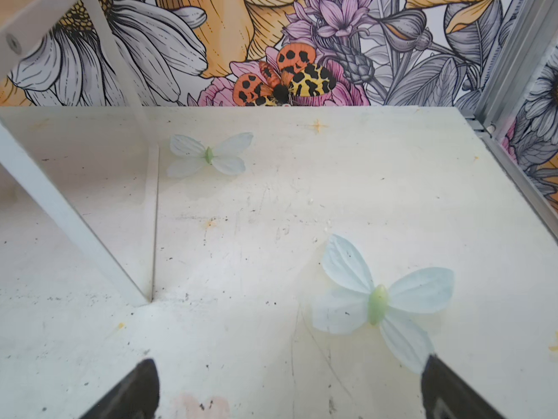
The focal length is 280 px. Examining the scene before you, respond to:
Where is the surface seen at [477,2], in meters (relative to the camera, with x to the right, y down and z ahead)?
(0.241, -0.235, 0.338)

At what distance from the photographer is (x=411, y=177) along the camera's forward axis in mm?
302

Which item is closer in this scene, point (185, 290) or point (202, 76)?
point (185, 290)

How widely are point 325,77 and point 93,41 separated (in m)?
0.32

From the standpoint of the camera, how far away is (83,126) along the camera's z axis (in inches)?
15.55

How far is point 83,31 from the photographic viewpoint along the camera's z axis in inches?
15.42

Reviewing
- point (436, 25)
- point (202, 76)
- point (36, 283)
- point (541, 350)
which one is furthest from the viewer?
point (202, 76)

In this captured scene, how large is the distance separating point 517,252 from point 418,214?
84mm

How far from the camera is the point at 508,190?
28.5cm

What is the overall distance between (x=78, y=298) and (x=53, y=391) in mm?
61

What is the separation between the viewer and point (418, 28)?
0.36 meters

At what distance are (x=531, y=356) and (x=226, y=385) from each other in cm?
20.3

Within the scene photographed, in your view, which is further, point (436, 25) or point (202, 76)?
point (202, 76)

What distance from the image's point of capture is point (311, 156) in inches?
13.07

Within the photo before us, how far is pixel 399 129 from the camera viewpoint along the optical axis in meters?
0.36

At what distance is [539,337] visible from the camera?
19.1 centimetres

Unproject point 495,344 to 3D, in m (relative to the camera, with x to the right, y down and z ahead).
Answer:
(0.149, 0.087, 0.189)

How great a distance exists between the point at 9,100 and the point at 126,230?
0.39 meters

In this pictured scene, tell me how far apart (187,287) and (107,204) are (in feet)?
0.44

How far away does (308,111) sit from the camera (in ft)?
1.31

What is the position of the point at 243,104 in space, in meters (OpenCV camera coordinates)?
(-0.055, -0.152, 0.447)

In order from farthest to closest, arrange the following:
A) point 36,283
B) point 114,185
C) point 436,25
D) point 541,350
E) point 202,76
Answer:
point 202,76
point 436,25
point 114,185
point 36,283
point 541,350
